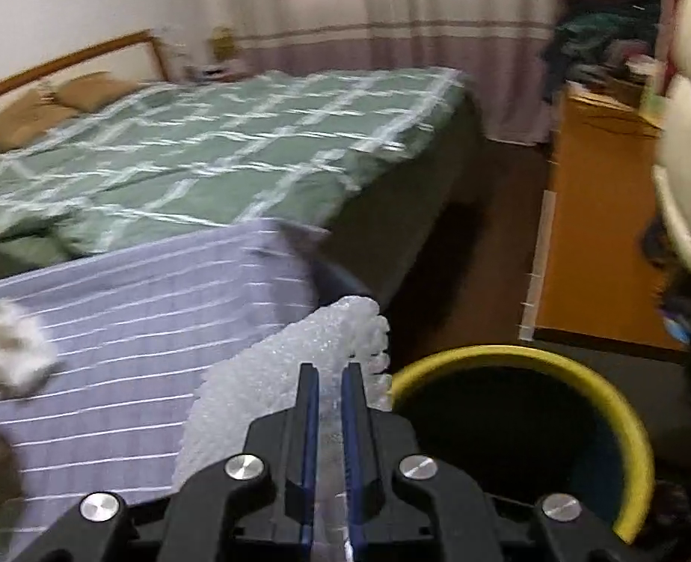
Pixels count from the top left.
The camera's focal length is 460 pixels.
Is the surface at (429, 131) more remote from the camera than the surface at (334, 45)? Write 1 for yes and 0 for no.
0
Point to a yellow-rimmed bin, then give the depth in meters.
(527, 433), 0.41 meters
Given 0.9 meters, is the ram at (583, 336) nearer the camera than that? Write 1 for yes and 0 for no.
No ram in view.
Depth-wise, the surface at (442, 246) or the surface at (277, 16): which comes first?
The surface at (442, 246).
